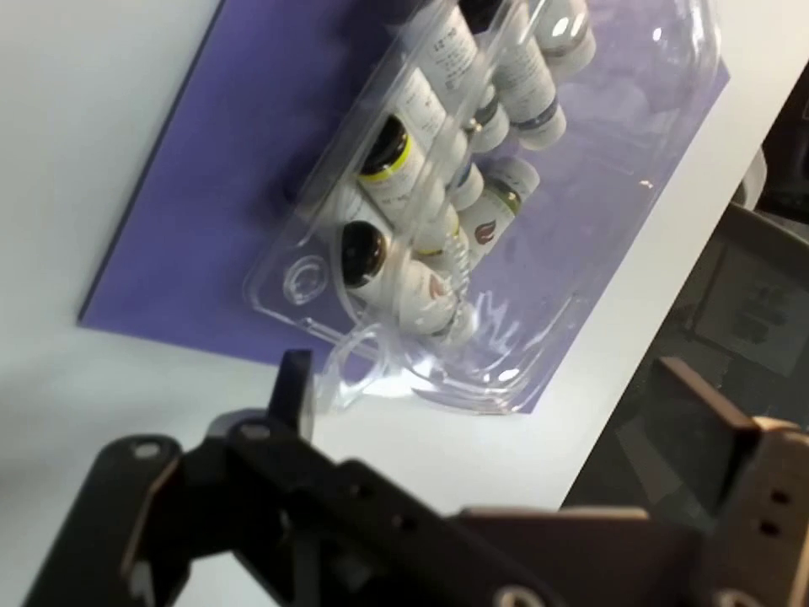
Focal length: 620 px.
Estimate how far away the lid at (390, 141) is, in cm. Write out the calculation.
Actual size ≈ 1.9 cm
Endpoints: (373, 173), (401, 124)
Apparent size = √((401 − 373)² + (173 − 124)²) = 56 px
Depth = focal length × actual size / apparent size = 620 × 1.9 / 56 = 21.0 cm
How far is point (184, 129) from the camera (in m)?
0.194
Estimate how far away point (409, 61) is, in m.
0.209
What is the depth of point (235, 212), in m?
0.218
